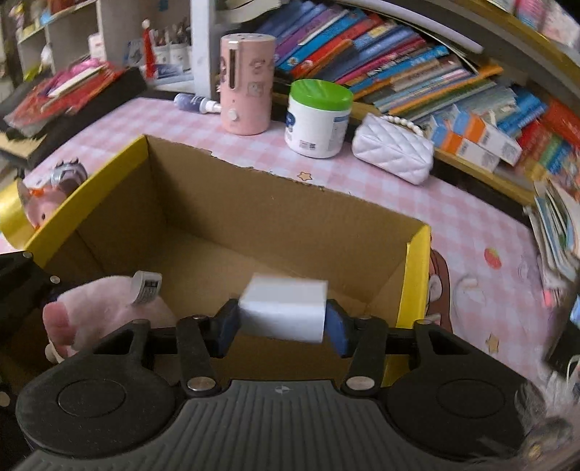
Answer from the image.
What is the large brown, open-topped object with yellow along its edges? It is an open cardboard box.
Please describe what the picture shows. The picture shows a black robotic gripper over an open container on a pink checked surface, with a row of books, a pink cylindrical container, a green-lidded jar and a small quilted white pouch behind it.
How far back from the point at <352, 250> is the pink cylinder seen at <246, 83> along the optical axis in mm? 143
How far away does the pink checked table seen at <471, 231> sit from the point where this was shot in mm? 331
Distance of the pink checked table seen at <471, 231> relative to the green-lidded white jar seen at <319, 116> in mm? 279
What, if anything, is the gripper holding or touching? The gripper is holding a small white block-shaped object between its black fingers.
